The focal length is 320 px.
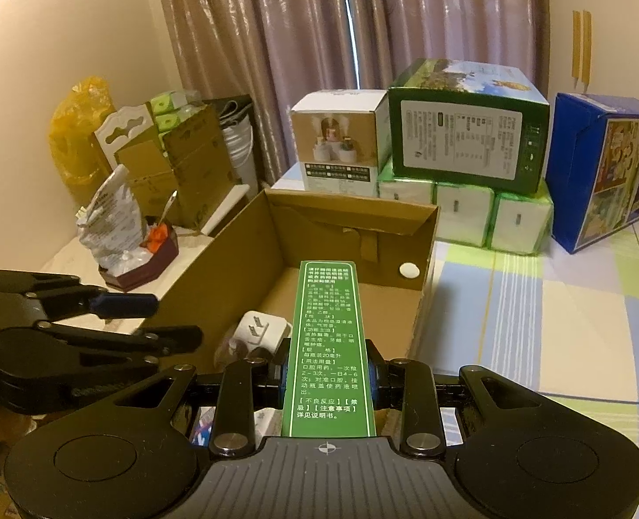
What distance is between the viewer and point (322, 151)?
0.493 meters

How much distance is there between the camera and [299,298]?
0.137m

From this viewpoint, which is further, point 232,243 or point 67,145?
point 67,145

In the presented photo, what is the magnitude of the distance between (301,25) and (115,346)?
5.077 ft

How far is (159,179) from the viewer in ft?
3.463

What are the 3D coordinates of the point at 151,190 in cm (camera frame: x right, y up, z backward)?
(-62.4, 25.8, -108.6)

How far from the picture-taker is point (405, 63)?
118.2 centimetres

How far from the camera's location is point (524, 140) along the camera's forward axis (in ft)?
1.060

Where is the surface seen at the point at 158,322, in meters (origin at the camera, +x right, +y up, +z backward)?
(-0.147, -0.057, -0.270)

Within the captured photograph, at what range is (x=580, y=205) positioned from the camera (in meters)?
0.355

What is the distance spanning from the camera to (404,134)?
15.36 inches

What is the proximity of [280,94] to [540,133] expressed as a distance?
1.413 metres

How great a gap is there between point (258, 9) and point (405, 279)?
149.4 centimetres

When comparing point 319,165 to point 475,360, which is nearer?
point 475,360

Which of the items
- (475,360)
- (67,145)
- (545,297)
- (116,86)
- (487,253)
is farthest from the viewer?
(116,86)

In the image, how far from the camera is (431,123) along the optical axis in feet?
1.200

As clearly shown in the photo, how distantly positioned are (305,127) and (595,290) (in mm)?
498

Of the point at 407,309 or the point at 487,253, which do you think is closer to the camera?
the point at 407,309

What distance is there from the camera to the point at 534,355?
0.998 feet

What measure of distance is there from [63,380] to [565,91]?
128.5 cm

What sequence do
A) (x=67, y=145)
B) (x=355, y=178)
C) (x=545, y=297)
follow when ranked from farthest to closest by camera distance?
(x=67, y=145) > (x=355, y=178) > (x=545, y=297)

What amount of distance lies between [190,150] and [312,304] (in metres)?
1.183

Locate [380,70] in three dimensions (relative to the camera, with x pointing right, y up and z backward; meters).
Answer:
(0.259, 0.816, -1.233)
